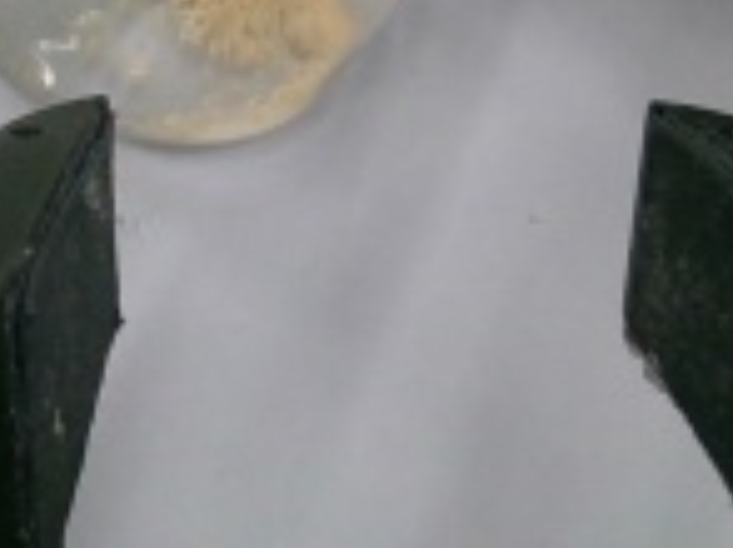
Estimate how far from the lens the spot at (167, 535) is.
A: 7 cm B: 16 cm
B
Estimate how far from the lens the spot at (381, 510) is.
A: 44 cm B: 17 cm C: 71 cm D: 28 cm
B
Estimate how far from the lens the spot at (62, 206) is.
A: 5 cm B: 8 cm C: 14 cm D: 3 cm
B
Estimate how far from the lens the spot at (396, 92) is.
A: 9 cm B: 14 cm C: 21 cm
C
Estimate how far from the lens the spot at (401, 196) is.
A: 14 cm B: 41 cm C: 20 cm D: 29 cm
C
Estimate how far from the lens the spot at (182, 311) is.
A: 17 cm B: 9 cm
A
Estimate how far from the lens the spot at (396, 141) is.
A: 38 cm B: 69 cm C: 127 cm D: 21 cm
D
